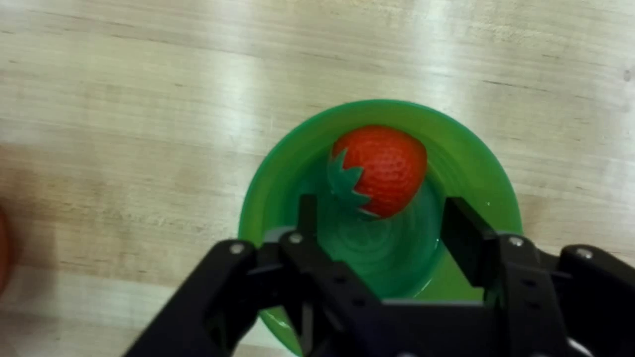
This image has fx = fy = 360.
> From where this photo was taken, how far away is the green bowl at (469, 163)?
0.166 m
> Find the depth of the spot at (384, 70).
0.198 m
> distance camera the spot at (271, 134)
0.199 m
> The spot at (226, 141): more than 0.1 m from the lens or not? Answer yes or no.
yes
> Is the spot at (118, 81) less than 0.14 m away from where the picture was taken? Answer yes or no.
no
